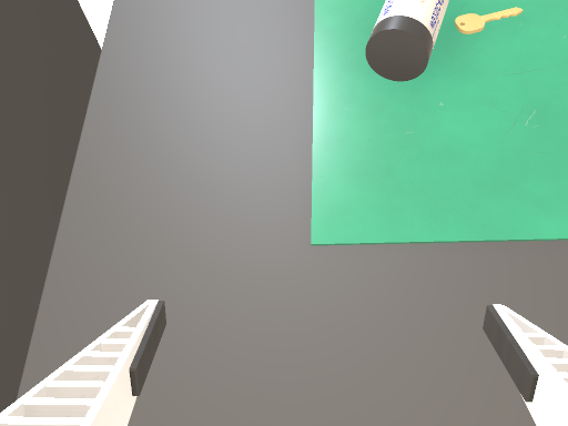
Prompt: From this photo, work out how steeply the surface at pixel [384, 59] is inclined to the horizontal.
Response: Approx. 90°

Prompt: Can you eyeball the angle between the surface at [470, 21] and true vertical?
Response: Approx. 90°

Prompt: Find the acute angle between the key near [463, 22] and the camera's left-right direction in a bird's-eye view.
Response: Approx. 14°

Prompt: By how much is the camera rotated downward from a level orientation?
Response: Approx. 55°

